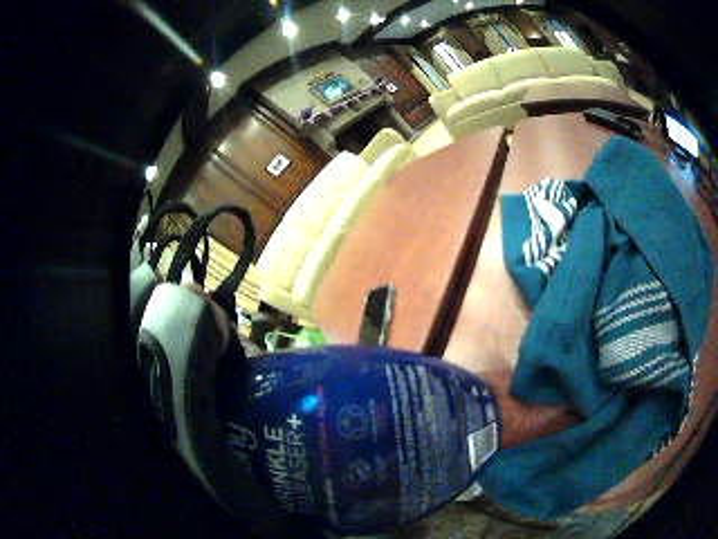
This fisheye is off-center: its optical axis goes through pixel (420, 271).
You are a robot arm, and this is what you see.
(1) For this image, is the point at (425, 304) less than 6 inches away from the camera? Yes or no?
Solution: no
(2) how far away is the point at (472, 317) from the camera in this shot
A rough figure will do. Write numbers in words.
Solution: nine inches
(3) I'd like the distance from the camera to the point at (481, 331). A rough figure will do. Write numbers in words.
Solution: eight inches
